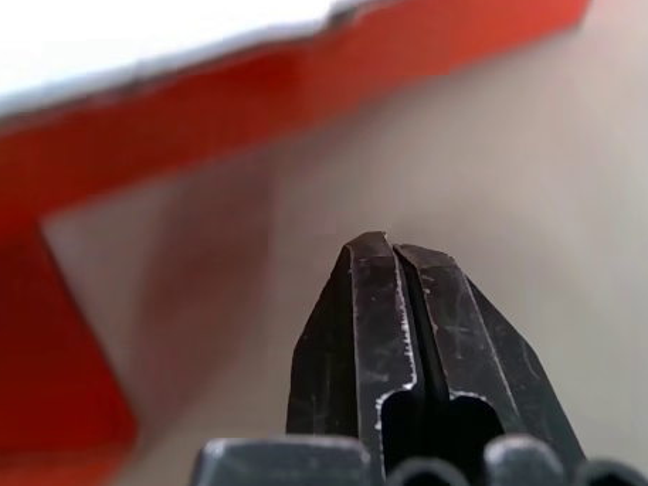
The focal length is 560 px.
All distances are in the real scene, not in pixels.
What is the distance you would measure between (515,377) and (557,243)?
0.158 ft

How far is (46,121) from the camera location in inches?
3.35

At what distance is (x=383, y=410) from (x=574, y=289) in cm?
5.9

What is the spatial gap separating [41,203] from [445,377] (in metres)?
0.075

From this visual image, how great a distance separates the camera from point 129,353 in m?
0.114

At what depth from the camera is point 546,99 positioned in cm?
11.0

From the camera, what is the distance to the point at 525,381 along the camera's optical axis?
64 mm

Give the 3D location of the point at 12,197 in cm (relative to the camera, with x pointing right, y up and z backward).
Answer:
(-5.2, 0.8, -9.5)

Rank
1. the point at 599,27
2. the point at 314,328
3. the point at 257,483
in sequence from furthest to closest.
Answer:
the point at 599,27 → the point at 314,328 → the point at 257,483

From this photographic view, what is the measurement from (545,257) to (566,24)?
0.047m

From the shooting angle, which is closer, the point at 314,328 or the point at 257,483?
the point at 257,483

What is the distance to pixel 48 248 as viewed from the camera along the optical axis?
11.3cm

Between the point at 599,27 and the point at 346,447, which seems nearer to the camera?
the point at 346,447

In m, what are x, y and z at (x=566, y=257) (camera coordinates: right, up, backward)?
(0.045, -0.003, -0.103)

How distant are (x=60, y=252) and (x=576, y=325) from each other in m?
0.098

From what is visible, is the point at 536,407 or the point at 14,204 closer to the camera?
the point at 536,407

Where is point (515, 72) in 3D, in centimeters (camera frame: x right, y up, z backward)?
(3.9, 3.4, -11.0)

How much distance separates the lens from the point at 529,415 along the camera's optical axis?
61mm

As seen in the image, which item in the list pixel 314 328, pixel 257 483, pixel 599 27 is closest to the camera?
pixel 257 483

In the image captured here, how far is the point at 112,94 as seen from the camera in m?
0.085

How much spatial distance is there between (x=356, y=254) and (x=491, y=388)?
27 mm

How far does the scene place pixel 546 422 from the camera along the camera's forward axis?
6.0 centimetres

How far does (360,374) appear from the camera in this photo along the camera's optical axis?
0.061 meters
